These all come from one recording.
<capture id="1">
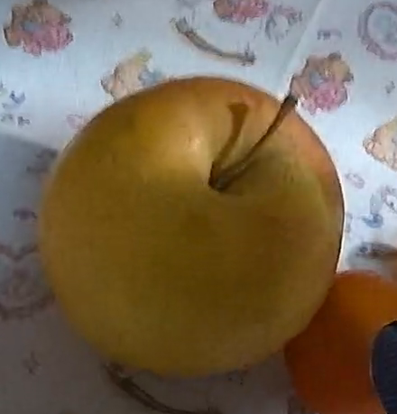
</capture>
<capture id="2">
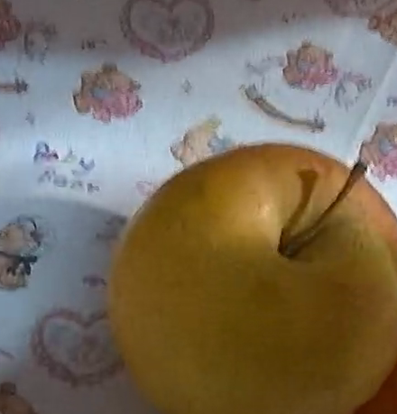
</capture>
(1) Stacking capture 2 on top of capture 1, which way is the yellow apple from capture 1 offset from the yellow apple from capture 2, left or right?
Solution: left
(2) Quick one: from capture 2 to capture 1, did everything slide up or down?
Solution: up
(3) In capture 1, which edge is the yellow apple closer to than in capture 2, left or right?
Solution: left
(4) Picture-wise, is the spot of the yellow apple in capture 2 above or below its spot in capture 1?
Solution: below
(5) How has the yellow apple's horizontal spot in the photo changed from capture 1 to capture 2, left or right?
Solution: right
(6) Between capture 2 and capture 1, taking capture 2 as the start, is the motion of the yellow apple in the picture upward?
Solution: yes
